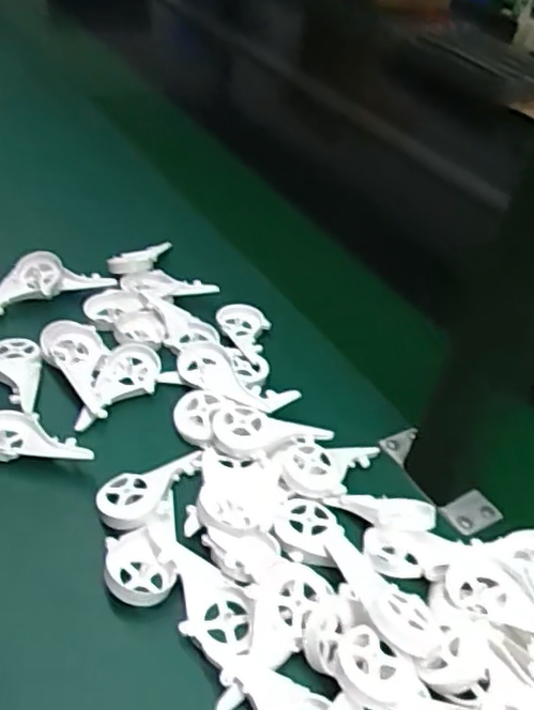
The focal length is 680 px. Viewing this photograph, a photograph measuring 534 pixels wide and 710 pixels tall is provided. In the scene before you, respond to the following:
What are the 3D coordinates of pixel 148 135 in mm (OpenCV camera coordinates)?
(-191, -352, 1082)

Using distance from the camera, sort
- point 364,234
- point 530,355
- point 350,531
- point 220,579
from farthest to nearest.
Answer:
point 364,234, point 530,355, point 350,531, point 220,579

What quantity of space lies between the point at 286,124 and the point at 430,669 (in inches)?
59.45

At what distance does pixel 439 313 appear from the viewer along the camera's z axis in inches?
63.51

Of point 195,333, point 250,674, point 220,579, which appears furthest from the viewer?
point 195,333

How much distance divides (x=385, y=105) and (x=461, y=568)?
3.751 ft

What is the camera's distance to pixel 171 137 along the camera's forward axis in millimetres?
1075

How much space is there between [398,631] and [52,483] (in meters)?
0.251

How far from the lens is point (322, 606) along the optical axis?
0.410 meters

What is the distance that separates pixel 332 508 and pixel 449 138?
1052 millimetres

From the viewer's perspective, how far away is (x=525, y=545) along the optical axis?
0.470 meters

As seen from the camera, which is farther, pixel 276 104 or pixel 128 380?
pixel 276 104

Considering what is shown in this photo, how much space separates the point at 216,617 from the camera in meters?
0.417

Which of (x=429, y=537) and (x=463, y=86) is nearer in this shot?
(x=429, y=537)

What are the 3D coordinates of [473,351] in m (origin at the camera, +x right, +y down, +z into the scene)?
(0.492, -0.009, 1.640)

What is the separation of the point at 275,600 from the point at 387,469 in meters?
0.167

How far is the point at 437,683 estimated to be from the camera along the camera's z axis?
38.8 cm

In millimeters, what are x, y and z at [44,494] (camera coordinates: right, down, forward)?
(-156, 98, 470)

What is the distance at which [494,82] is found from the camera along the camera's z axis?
4.099ft

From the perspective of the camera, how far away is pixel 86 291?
24.88 inches

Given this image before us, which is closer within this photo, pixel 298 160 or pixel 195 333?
pixel 195 333

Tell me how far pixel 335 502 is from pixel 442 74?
3.688 feet

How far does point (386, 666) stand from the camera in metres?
0.380
